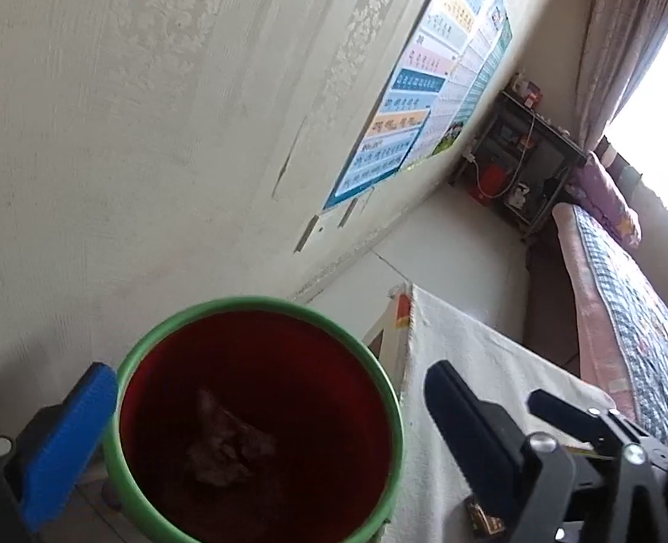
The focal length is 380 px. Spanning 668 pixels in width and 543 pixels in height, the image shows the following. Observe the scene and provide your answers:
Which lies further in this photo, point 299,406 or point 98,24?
point 299,406

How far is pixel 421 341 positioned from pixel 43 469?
442mm

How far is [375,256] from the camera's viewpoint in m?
1.409

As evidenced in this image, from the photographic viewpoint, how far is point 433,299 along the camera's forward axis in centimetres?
53.7

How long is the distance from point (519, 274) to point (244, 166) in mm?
1925

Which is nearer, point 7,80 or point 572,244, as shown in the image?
point 7,80

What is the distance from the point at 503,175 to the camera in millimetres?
2322

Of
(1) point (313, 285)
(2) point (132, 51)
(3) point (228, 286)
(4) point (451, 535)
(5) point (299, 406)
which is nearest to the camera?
(2) point (132, 51)

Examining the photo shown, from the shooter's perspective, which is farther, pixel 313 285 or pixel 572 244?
pixel 572 244

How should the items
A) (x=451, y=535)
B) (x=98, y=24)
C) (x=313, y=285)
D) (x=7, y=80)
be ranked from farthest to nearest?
1. (x=313, y=285)
2. (x=451, y=535)
3. (x=98, y=24)
4. (x=7, y=80)

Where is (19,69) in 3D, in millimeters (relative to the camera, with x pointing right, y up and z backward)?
(-151, 101, -118)

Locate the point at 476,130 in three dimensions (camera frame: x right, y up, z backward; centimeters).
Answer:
(94.1, 87.5, -219.5)

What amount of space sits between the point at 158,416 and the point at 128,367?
0.134m

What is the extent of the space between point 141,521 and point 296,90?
39.0 cm

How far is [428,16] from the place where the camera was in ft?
1.550

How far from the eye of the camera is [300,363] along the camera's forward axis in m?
0.386

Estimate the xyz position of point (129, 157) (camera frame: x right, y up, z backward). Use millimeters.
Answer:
(-143, 81, -231)

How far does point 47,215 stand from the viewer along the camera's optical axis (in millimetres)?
195

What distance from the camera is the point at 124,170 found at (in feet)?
0.770

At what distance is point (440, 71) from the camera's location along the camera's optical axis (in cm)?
71.4

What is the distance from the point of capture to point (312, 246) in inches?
30.68

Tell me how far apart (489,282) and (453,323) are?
4.295 ft

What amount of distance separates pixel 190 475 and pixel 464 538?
316 millimetres
